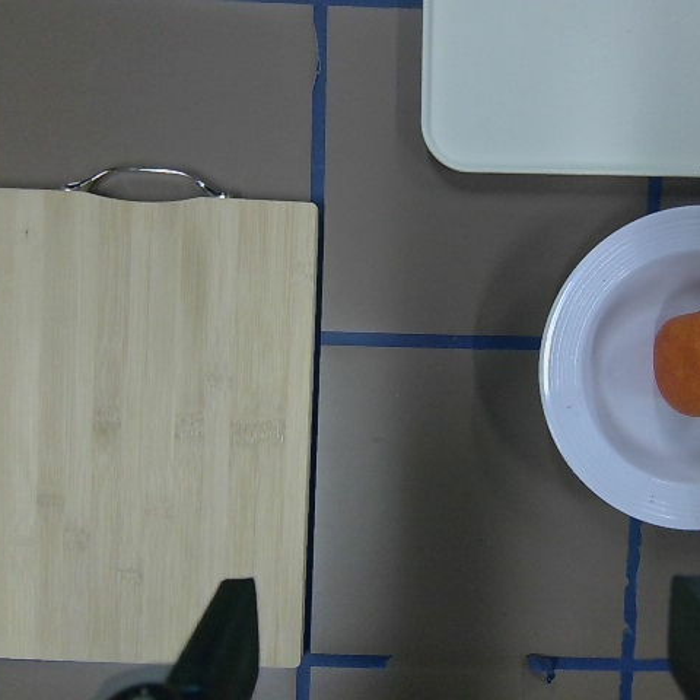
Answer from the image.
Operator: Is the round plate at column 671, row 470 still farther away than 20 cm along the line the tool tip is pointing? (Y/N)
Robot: Y
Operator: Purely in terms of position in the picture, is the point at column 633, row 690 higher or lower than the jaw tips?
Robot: lower
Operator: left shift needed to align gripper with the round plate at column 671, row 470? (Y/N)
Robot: N
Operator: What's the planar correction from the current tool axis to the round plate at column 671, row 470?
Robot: right 17.6 cm / down 6.0 cm
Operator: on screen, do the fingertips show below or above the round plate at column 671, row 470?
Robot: below
